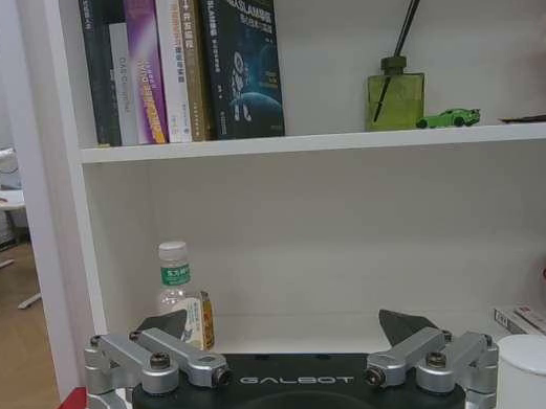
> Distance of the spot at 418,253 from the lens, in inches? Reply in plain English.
The distance between the lens and the spot at 418,253 is 28.8 in.
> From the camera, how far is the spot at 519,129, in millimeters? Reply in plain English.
The camera is separated from the spot at 519,129 by 450 mm.
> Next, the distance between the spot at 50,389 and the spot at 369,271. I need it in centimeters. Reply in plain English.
The spot at 50,389 and the spot at 369,271 sit about 153.5 cm from each other.
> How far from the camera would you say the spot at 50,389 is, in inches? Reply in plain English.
The camera is separated from the spot at 50,389 by 64.0 in.
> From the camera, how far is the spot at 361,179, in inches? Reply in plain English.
The spot at 361,179 sits 28.2 in from the camera.
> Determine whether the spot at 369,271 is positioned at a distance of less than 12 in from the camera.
nope
